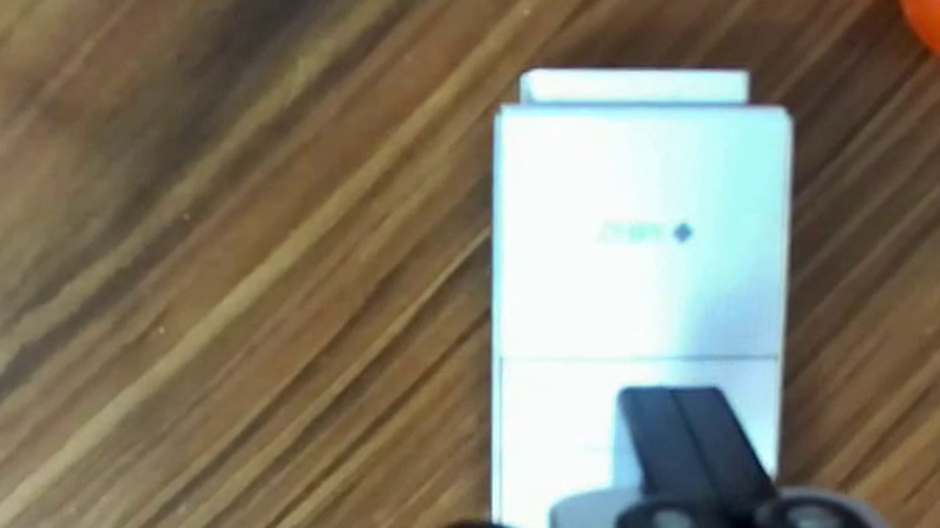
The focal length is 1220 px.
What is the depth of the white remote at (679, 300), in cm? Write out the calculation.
Actual size: about 4.3 cm
Edge pixels: (492, 299), (787, 302)
Size in pixels = sqrt((787 - 492)^2 + (302 - 299)^2) = 295 px
Depth = focal length * actual size / size in pixels = 1220 * 4.3 / 295 = 17.8 cm
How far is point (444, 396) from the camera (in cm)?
19.8
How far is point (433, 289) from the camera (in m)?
0.195
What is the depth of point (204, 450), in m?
0.196
